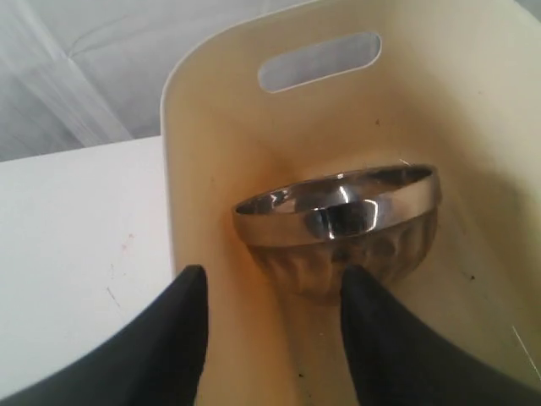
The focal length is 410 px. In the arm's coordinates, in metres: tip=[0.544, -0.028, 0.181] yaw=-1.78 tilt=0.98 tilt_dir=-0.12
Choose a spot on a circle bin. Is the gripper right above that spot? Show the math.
Circle bin: at (212, 127)
Spot straight below the gripper: (305, 395)
Offset right in the picture ≈ -0.045 m
Offset up in the picture ≈ 0.132 m
Picture right, in the arm's axes = (cos(yaw), sin(yaw)) = (cos(-1.78), sin(-1.78)) = (-0.208, -0.978)
Picture up, in the arm's axes = (-sin(yaw), cos(yaw)) = (0.978, -0.208)
Move = offset right × picture right + offset up × picture up = -0.045 × (-0.208, -0.978) + 0.132 × (0.978, -0.208) = (0.138, 0.017) m
Target = tip + move = (0.544, -0.028) + (0.138, 0.017) = (0.682, -0.011) m
Length of the move = √(0.138² + 0.017²) = 0.139 m
Lined up (within 0.02 m)? 0.139 ≥ 0.02, so no
